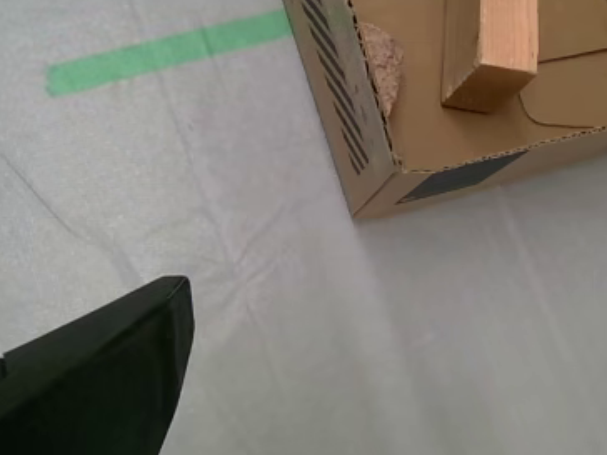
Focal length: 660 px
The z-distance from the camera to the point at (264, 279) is 37.1 centimetres.
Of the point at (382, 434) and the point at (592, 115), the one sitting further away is the point at (592, 115).
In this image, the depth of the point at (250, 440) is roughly 35.3 centimetres.
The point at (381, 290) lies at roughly 37.8 centimetres from the camera.
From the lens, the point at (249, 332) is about 36.4 centimetres away.
